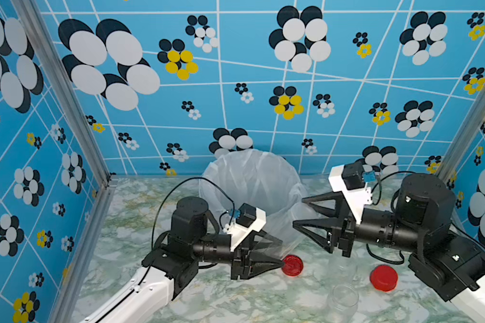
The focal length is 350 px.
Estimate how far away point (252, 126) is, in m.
1.121
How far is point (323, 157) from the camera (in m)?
1.219
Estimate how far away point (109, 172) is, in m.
1.254
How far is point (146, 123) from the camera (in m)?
1.105
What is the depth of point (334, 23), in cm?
88.2
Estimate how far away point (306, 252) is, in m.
1.034
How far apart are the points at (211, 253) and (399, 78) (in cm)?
73.5
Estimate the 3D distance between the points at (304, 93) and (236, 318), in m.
0.660
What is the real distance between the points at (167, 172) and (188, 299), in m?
0.503
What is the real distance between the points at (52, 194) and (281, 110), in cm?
69.2
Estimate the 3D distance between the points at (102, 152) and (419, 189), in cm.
102.9
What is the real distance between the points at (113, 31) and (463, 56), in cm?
91.0
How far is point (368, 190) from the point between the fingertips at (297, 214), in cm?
13.2
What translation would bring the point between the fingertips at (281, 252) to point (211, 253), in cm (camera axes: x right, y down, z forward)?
-13.5, -0.4, -4.2
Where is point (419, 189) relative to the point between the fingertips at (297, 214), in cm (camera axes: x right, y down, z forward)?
15.2, -3.8, -12.6
